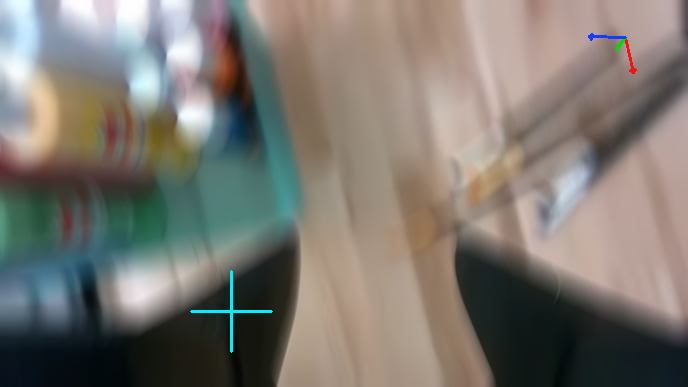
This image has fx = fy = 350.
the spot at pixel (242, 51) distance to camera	10 inches
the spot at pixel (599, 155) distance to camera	10 inches
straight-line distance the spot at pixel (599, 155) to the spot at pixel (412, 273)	7 inches
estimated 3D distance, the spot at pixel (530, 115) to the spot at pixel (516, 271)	9 inches
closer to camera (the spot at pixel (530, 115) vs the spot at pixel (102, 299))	The spot at pixel (530, 115)
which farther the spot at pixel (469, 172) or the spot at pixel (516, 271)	The spot at pixel (469, 172)
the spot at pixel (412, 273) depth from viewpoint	11 inches
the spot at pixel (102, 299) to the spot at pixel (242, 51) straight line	12 inches
